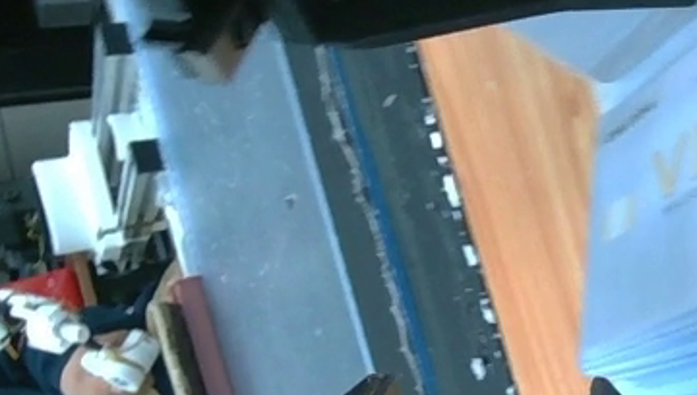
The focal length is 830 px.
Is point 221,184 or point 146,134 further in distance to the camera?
point 146,134

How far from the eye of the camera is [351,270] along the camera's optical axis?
1.260 feet

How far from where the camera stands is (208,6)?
0.565 feet

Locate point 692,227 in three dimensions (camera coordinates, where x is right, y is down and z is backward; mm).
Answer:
(62, 5, -142)

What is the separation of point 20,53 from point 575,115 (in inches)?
168.09

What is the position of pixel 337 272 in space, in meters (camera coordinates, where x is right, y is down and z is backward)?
(-0.004, 0.035, -0.401)

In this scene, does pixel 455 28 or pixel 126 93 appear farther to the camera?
pixel 126 93

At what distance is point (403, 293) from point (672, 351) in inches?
7.62

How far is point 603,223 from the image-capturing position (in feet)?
0.578

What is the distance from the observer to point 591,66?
183 mm

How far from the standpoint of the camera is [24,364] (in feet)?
3.584

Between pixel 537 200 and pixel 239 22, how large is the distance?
0.337ft

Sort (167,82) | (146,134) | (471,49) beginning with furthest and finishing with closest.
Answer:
1. (146,134)
2. (167,82)
3. (471,49)

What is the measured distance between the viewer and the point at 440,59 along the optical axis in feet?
0.908

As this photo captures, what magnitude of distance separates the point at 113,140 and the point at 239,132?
0.438 metres

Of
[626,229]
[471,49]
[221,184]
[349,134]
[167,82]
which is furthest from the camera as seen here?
[167,82]

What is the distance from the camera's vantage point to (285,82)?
1.375 ft

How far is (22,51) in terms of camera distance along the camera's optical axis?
164.80 inches

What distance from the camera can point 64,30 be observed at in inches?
174.79

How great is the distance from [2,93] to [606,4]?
4162 millimetres

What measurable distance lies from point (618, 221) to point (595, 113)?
44 mm

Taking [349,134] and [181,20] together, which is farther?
[349,134]

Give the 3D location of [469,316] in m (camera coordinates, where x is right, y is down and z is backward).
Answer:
(0.043, 0.042, -0.290)
